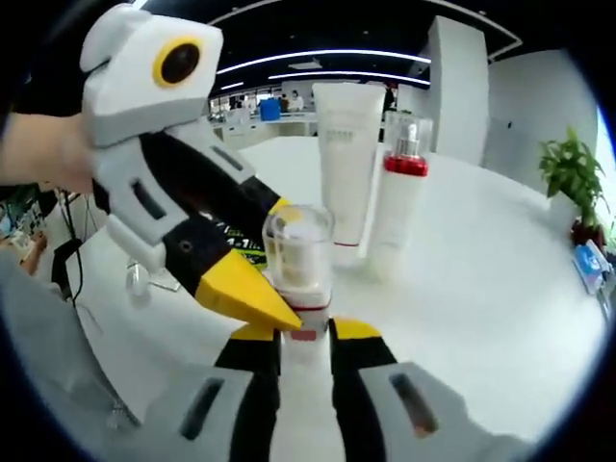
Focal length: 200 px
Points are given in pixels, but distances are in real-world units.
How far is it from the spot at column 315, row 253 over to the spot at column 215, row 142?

About 95 mm.

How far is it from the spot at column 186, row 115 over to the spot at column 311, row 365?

About 195 mm.

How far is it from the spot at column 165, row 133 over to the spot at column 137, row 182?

About 39 mm.

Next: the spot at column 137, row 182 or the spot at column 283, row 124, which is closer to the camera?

The spot at column 137, row 182.

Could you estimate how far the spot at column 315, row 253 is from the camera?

About 77 mm.

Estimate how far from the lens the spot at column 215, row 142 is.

About 110 mm.

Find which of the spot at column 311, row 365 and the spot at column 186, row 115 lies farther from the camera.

The spot at column 311, row 365.

